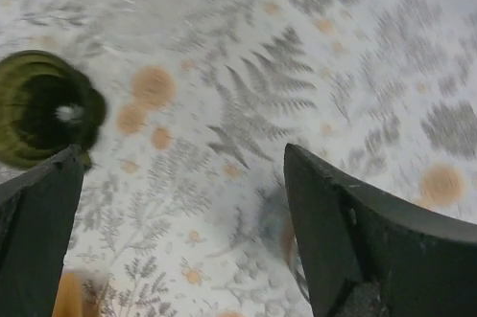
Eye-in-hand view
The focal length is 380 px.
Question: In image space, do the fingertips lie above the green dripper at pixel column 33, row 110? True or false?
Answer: False.

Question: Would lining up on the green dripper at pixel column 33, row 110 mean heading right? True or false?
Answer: false

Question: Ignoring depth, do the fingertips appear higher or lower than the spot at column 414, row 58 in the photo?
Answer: The fingertips are lower in the photo.

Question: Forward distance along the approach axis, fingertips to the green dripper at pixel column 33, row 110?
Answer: Projected onto the approach axis, the distance from the fingertips to the green dripper at pixel column 33, row 110 comes to 0.164 metres.

